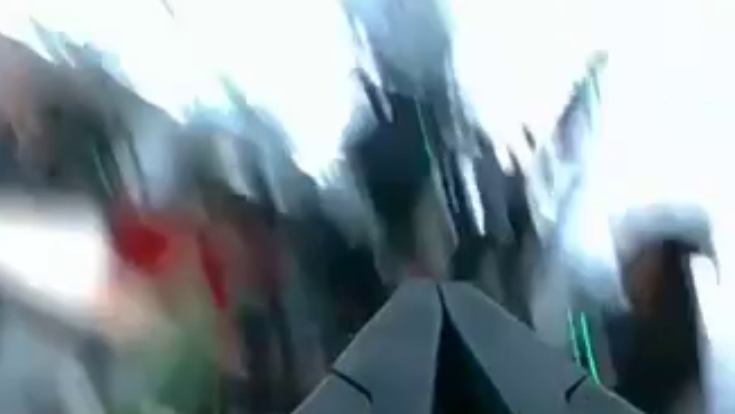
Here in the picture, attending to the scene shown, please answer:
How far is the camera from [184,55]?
2837mm

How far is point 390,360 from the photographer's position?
0.254 feet

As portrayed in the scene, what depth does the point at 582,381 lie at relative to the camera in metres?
0.073

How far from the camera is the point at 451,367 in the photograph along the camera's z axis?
0.089 meters

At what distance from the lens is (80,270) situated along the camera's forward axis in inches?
79.30

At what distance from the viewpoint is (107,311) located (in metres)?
1.709

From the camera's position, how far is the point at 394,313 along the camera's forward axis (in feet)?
0.303
